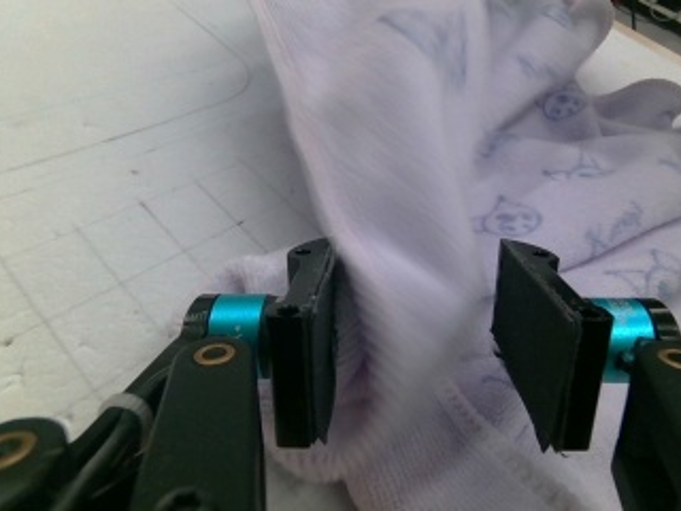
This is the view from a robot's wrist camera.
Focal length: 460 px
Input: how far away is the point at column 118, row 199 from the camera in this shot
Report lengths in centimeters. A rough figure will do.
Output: 15 centimeters.
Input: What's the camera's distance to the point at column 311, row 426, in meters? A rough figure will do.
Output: 0.08 meters.
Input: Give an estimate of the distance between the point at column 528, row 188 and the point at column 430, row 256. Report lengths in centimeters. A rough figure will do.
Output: 9 centimeters.
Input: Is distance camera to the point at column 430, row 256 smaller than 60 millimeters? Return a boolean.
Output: False
